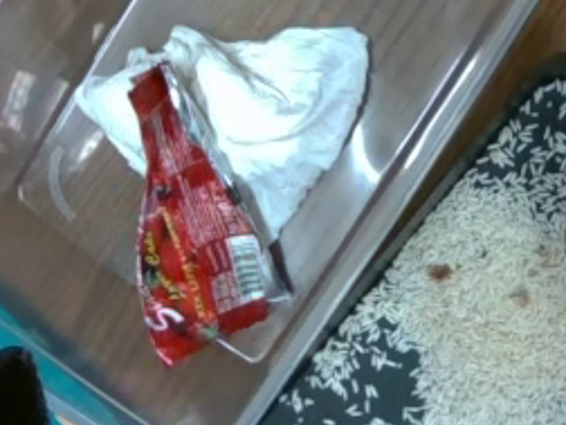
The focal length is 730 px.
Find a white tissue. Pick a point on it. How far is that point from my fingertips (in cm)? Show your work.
Where the fingertips would meet: at (387, 391), depth ≈ 9.5 cm
White tissue: at (277, 88), depth ≈ 34.7 cm
Ahead = object depth − fingertip depth = 34.7 − 9.5 = 25.2 cm
Right of the fingertips ≈ -5.3 cm
Down from the fingertips ≈ -5.1 cm
Distance = √(ahead² + right² + down²) = √(25.2² + (-5.3)² + (-5.1)²) = 26.3 cm
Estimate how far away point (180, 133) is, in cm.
32.8
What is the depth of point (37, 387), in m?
0.094
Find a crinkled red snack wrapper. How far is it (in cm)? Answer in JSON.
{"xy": [207, 279], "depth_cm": 34.3}
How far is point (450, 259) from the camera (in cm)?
35.7
